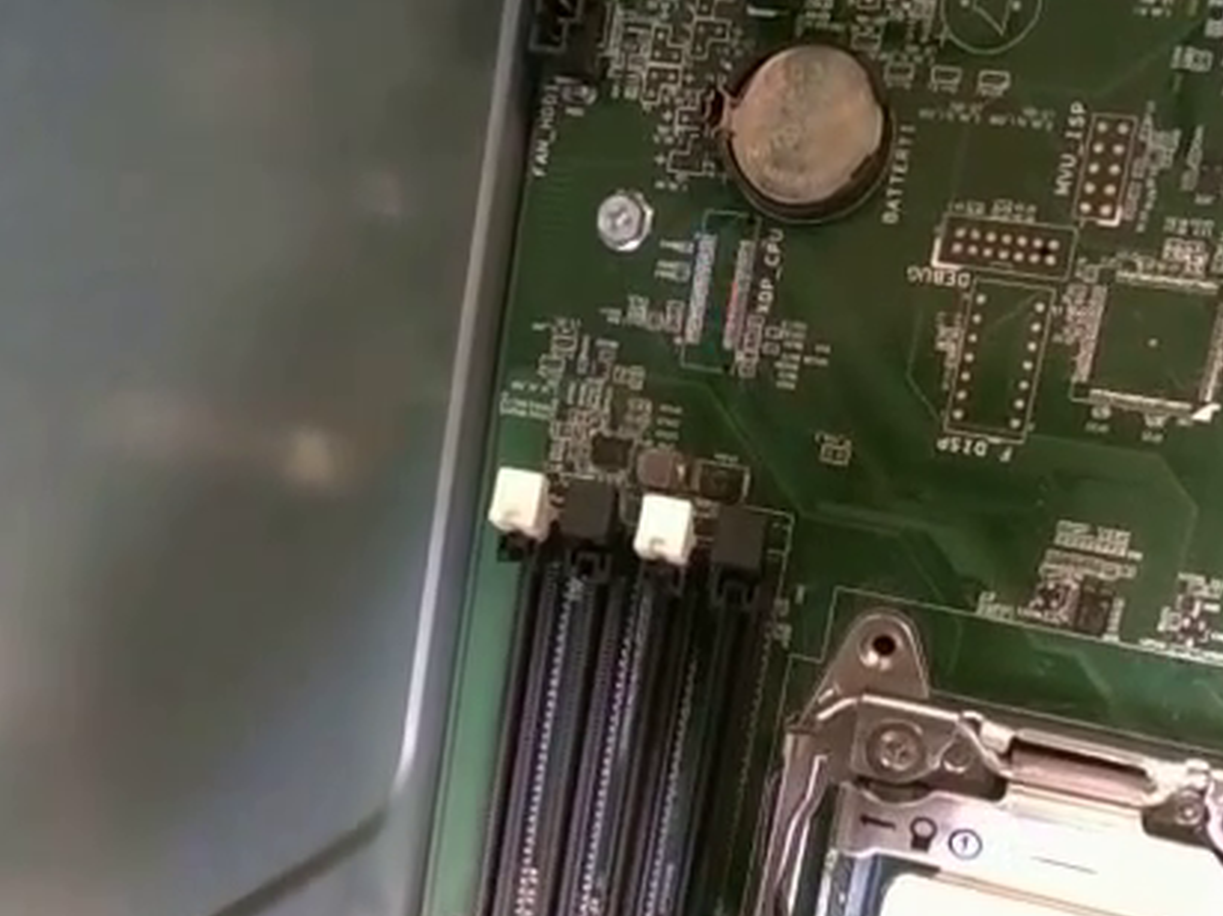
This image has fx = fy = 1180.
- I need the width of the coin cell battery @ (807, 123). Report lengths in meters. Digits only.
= 0.021
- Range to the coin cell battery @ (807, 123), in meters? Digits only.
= 0.151
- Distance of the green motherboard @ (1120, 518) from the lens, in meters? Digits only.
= 0.152
